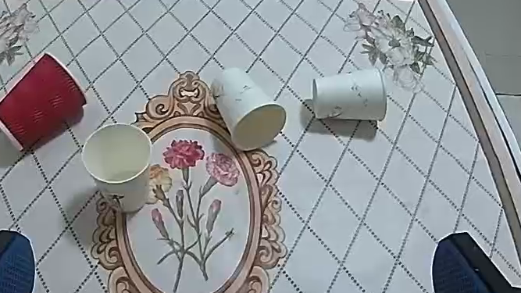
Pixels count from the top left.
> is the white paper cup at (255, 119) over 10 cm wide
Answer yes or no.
no
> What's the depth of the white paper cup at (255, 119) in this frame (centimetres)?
about 57.5 cm
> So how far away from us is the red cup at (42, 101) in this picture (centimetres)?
about 56.7 cm
